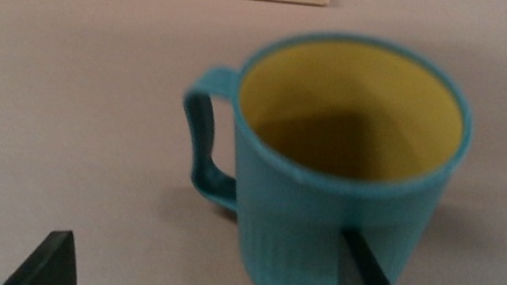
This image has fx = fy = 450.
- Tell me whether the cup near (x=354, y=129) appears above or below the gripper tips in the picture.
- above
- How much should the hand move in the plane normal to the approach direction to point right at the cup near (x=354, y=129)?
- 62 mm right; 42 mm up
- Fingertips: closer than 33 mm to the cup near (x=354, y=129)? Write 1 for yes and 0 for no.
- 0
